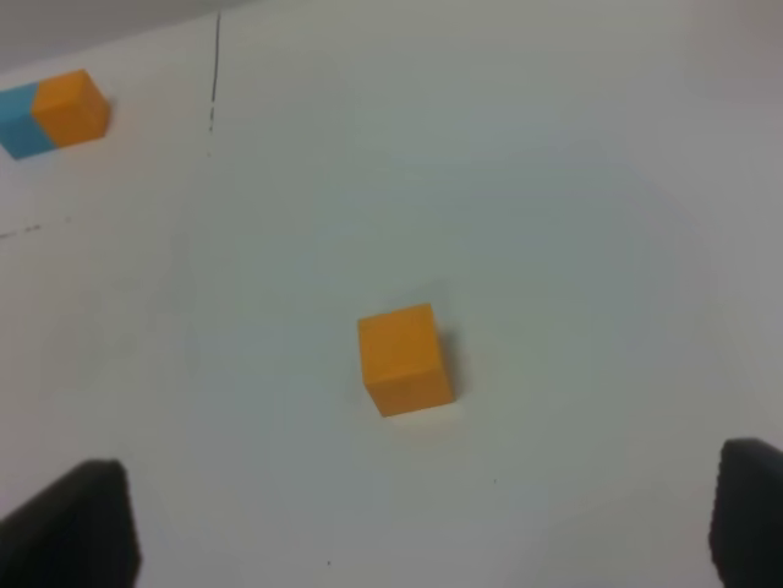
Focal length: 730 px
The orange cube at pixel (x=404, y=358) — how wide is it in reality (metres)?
0.036
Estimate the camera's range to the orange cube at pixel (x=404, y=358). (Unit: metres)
0.323
